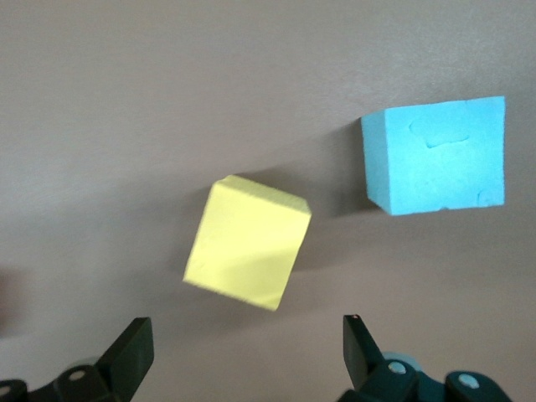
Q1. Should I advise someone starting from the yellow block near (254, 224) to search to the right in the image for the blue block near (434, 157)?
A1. yes

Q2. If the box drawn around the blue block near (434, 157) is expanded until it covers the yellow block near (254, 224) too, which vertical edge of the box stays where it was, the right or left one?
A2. right

